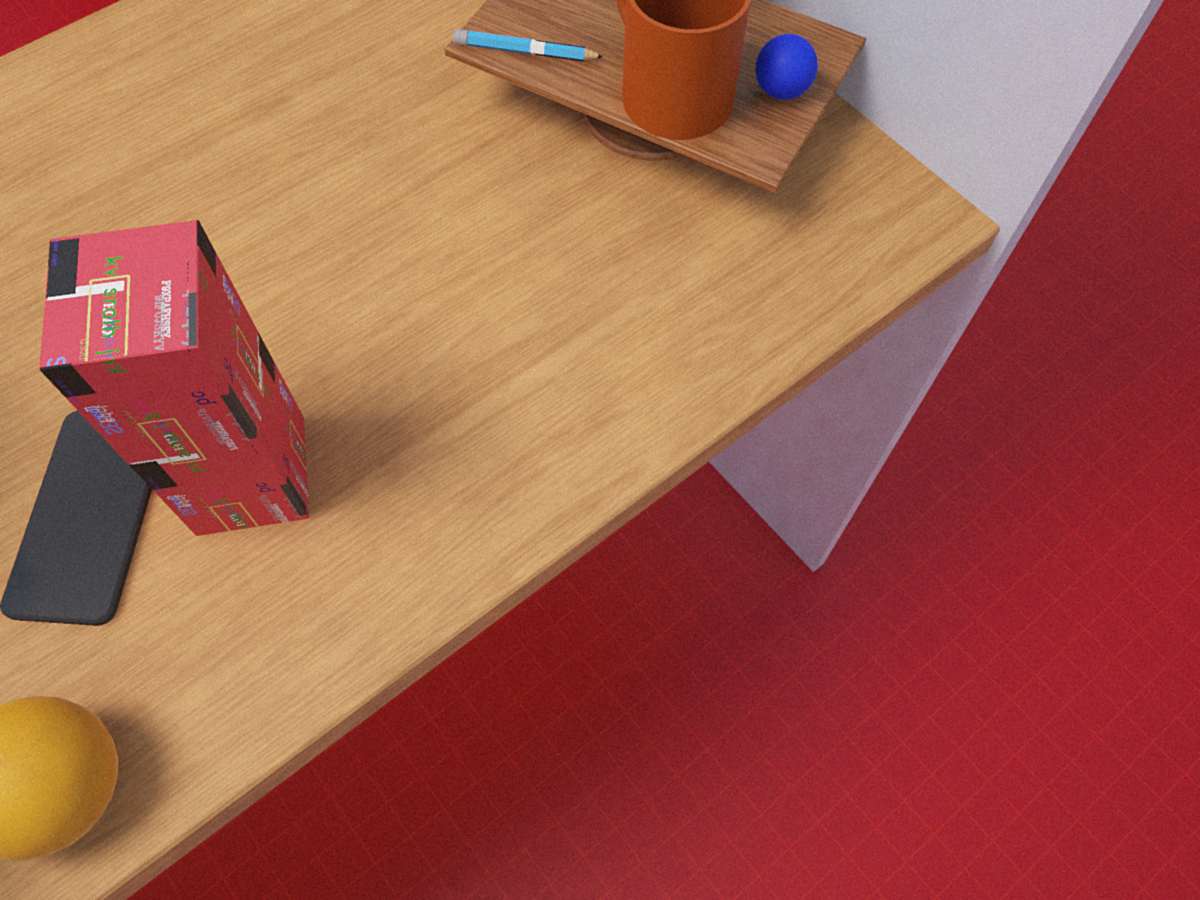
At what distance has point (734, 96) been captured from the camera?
70.2 centimetres

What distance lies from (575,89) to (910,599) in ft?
3.039

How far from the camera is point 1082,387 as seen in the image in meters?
1.540

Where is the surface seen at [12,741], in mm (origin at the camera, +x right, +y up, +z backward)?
(-293, -146, -503)

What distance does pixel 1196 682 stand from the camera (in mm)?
1338

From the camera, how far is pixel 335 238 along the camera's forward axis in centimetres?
73.7

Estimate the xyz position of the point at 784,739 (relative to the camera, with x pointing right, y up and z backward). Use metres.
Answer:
(0.238, -0.374, -1.300)

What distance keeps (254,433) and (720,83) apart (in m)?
0.374

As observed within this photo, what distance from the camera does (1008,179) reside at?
716mm

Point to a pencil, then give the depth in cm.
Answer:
(523,45), 72.6 cm

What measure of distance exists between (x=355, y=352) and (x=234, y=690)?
23.7cm

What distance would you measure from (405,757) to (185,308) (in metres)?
0.941

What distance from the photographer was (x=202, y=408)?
1.649ft

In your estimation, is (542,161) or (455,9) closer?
(542,161)

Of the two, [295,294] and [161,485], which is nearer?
[161,485]

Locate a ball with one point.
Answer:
(786,66)

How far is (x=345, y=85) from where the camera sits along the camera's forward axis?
0.805 m

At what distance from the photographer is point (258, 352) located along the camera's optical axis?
0.570 m

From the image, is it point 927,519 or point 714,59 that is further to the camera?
point 927,519
